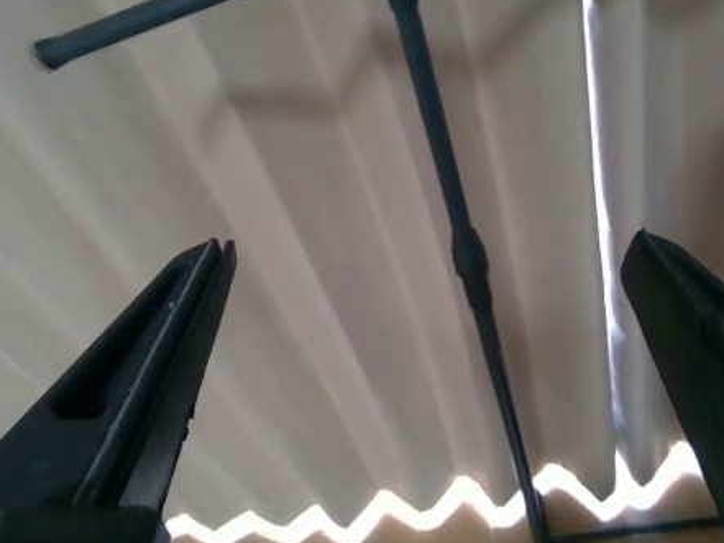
which nearer the surface at <414, 171> or the surface at <430, 81>	the surface at <430, 81>
which nearer the surface at <516, 40> or the surface at <258, 511>	the surface at <516, 40>
which nearer the surface at <488, 240> or the surface at <271, 53>	the surface at <271, 53>
the surface at <362, 474> distance to camera	125.7 cm
3D distance between the surface at <430, 81> and the surface at <271, 53>	24.6 cm
distance from the surface at <488, 240> to the surface at <516, 40>	29.1 cm
distance the surface at <362, 474> to the surface at <414, 171>	84.2 cm
